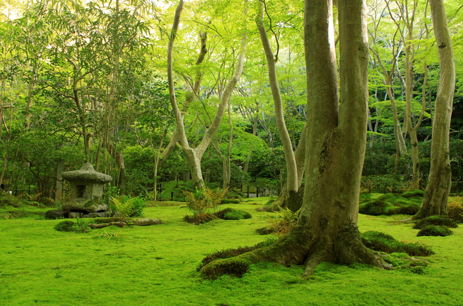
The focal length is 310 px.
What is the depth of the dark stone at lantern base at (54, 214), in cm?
616.0
